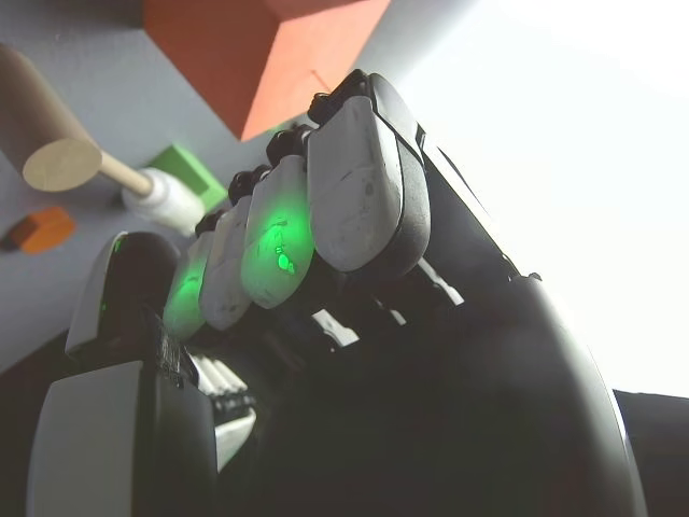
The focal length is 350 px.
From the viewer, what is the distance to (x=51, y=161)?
18.0cm

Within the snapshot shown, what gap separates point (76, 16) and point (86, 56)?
1.25 inches

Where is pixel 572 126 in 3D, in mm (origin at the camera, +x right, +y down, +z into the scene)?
(364, -266, 632)

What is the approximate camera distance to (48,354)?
0.63m

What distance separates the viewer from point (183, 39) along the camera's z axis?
0.22 meters

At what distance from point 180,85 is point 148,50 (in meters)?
0.06

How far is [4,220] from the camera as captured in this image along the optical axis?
293mm

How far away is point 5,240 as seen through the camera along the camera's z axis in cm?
31.4

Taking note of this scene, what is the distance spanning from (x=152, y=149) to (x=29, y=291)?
24.3 cm

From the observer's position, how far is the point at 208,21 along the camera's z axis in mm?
199

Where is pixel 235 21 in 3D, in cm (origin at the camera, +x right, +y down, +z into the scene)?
(-7.1, -13.6, 18.8)

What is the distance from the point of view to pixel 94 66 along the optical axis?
0.24 m

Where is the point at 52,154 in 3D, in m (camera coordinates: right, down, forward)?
(-0.162, -0.062, 0.178)

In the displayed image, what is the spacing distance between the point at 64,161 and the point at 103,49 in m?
0.10

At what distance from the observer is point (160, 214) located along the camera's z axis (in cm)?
32.6

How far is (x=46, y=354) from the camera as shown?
2.049ft

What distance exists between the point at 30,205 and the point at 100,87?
133mm
